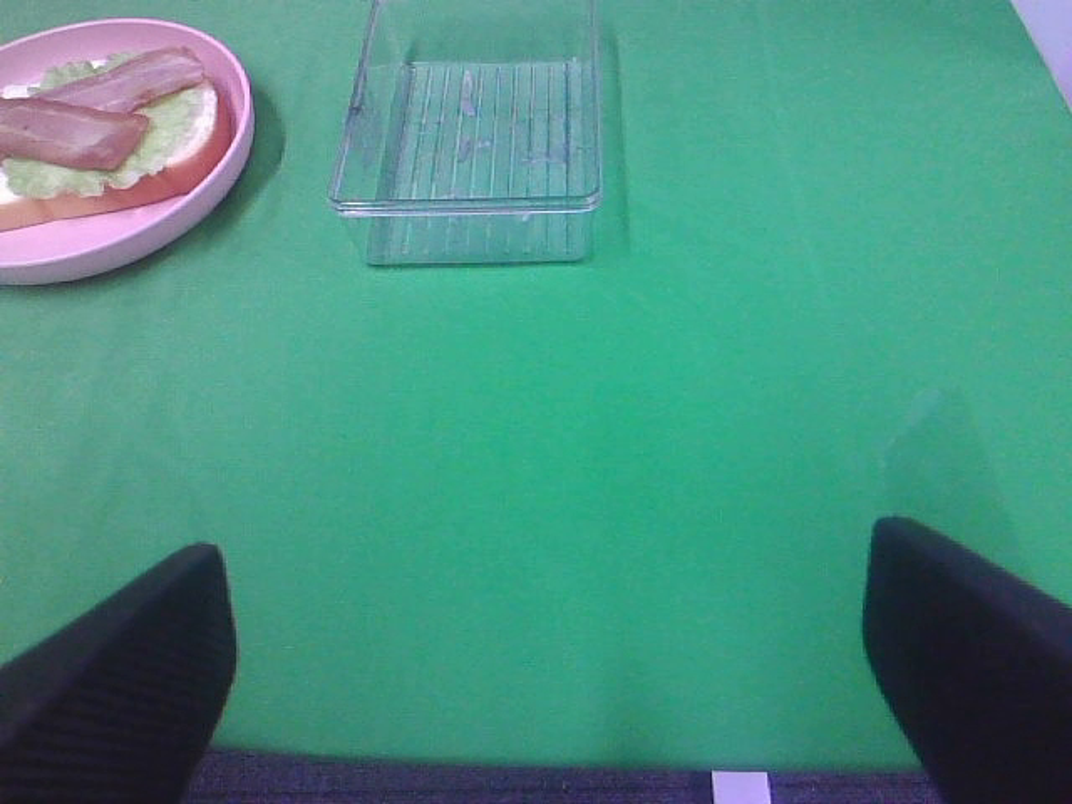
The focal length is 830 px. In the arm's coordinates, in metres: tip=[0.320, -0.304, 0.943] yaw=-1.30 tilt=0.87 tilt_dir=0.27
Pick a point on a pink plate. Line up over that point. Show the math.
Pink plate: pixel (79, 247)
Where the gripper would land: (520, 740)
Gap right in the picture: about -0.235 m
Gap up in the picture: about 0.246 m
Picture right, in the arm's axes = (cos(yaw), sin(yaw)) = (cos(-1.30), sin(-1.30)) = (0.267, -0.964)
Picture up, in the arm's axes = (-sin(yaw), cos(yaw)) = (0.964, 0.267)
Move = gap right * picture right + gap up * picture up = -0.235 * (0.267, -0.964) + 0.246 * (0.964, 0.267) = (0.174, 0.292) m
New position = tip + move = (0.320, -0.304) + (0.174, 0.292) = (0.494, -0.012) m
Distance to move = sqrt(0.174^2 + 0.292^2) = 0.340 m
Lined up before the move (within 0.02 m)? 0.340 >= 0.02, so no
